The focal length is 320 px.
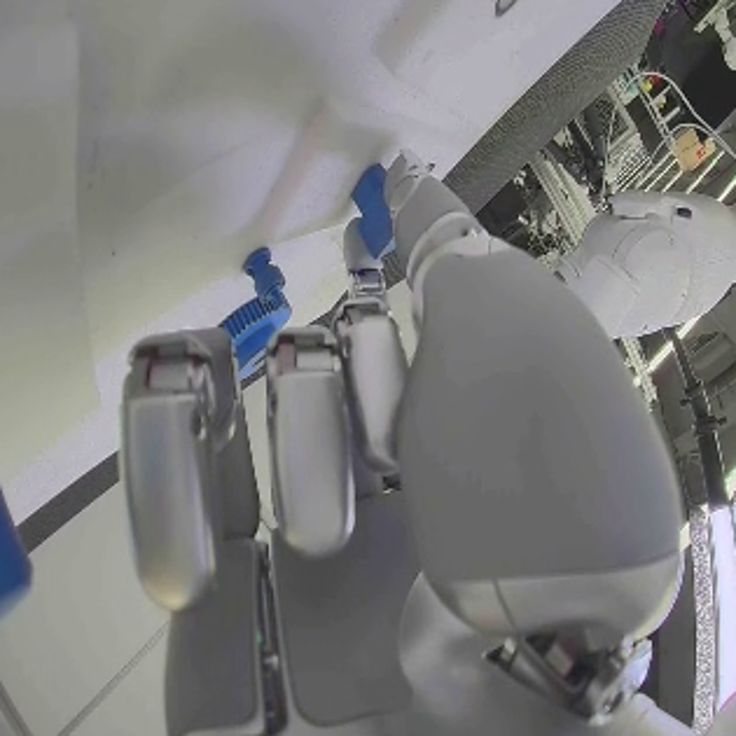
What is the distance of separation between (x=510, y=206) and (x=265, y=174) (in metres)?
1.90

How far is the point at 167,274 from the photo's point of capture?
0.310 ft

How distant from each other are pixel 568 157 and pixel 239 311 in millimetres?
754

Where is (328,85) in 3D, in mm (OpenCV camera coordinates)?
(-14, -62, 75)

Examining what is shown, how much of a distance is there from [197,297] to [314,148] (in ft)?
0.23

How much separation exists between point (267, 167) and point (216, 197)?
0.70 inches

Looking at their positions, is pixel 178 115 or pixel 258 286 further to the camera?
pixel 258 286

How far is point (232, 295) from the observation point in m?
0.15

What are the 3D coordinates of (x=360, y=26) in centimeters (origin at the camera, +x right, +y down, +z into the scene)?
(-0.5, -6.8, 6.2)

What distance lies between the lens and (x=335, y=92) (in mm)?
78

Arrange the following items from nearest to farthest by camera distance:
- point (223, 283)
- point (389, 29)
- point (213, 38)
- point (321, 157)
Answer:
1. point (213, 38)
2. point (389, 29)
3. point (321, 157)
4. point (223, 283)

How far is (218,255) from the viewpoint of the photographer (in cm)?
11.1

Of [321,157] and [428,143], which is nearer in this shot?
[321,157]

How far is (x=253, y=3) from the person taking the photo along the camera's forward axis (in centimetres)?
4.3

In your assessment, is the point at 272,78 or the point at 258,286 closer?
the point at 272,78

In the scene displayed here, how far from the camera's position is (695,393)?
1.460 feet

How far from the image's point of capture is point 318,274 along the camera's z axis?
0.718ft

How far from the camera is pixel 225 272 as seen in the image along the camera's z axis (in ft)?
0.41

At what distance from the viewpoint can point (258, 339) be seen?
18.1 centimetres

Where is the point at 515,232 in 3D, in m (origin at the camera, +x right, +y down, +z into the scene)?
(0.833, -0.612, 1.602)

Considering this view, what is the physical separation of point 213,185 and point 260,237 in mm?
43

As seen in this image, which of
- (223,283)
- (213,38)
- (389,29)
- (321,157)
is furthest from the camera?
(223,283)

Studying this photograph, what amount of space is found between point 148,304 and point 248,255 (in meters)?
0.05
